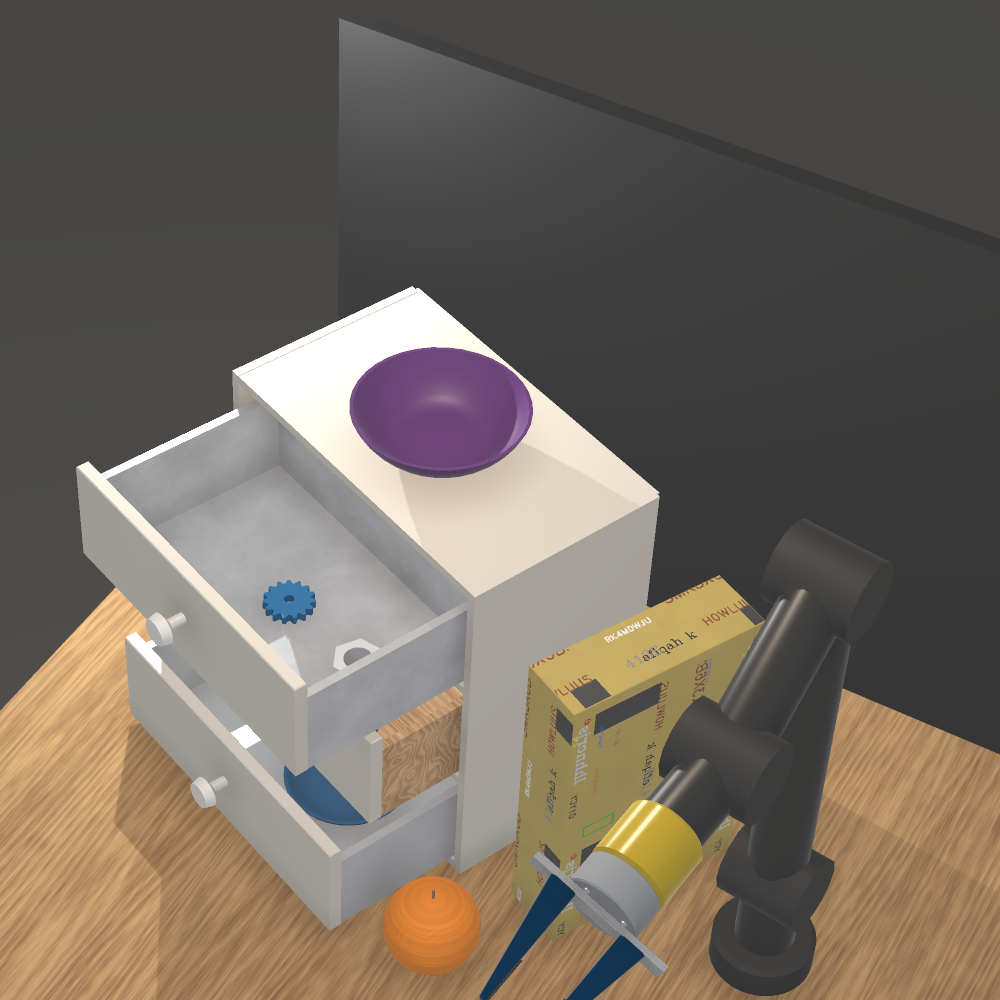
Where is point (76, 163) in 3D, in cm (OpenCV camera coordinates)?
(-67.7, -53.8, 428.8)

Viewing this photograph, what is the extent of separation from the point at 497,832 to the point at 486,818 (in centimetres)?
3.2

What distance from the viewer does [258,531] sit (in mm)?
2298

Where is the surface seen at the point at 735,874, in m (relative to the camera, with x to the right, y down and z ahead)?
(0.193, 0.306, 2.194)

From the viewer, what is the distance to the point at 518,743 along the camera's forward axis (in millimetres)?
2275

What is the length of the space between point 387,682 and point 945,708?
829 mm

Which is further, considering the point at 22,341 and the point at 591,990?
the point at 22,341

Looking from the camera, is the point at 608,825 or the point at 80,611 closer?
the point at 608,825

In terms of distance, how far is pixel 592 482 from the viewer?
220.0 centimetres

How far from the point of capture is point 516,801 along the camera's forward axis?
2.331m

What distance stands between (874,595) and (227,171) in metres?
2.514

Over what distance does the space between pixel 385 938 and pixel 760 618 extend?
414 millimetres

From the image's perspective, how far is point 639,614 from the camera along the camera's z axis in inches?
85.51

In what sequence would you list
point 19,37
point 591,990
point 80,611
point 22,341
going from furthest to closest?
point 19,37 > point 22,341 > point 80,611 > point 591,990

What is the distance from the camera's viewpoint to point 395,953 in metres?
2.233

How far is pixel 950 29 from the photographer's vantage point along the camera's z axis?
4675 millimetres

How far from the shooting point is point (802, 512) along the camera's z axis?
266.9 cm
